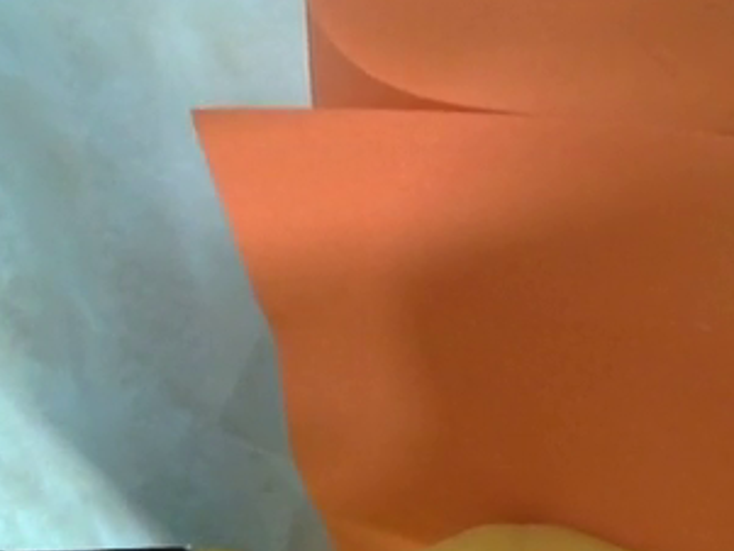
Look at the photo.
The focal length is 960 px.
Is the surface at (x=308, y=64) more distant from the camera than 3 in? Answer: yes
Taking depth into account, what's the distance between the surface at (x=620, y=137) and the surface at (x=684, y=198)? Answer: around 0.3 in
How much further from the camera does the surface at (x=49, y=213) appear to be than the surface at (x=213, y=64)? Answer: around 1.5 in
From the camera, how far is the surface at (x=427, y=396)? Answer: around 3.6 in
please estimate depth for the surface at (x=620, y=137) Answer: around 2.7 in
